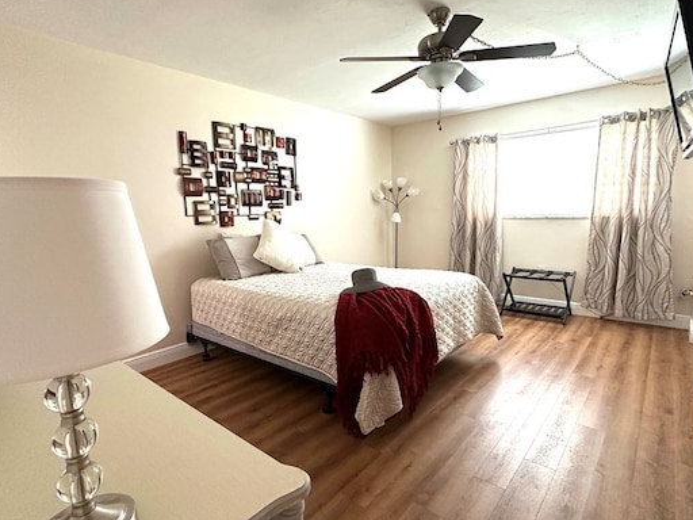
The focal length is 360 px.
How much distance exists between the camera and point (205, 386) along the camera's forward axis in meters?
2.64

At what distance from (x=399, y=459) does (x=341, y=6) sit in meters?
2.52

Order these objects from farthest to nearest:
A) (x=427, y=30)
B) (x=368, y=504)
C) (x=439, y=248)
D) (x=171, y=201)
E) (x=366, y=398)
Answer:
(x=439, y=248)
(x=171, y=201)
(x=427, y=30)
(x=366, y=398)
(x=368, y=504)

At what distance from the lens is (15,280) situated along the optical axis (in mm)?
451

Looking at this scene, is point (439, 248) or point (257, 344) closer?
point (257, 344)

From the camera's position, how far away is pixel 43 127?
2.49m

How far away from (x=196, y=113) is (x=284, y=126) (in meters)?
0.94

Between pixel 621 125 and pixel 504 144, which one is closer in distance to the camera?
pixel 621 125

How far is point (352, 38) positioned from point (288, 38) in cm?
44

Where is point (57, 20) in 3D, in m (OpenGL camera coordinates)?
(-1.73, 1.44, -2.27)

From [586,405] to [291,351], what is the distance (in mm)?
1834

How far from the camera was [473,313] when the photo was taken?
2759 millimetres

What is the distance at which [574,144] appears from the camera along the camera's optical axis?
12.8ft

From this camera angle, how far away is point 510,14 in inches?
88.9

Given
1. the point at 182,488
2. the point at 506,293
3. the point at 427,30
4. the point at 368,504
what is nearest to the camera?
the point at 182,488

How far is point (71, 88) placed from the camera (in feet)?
8.45

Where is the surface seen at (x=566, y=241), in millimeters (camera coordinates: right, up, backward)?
(2462, 205, -3974)

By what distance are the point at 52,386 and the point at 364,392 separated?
152cm

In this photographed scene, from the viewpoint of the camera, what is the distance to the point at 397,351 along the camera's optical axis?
195 cm

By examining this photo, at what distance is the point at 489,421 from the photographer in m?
2.04

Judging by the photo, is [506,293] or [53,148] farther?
[506,293]

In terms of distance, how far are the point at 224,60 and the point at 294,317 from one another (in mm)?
2083

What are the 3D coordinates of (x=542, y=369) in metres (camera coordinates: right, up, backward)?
(1.47, -0.82, -2.67)
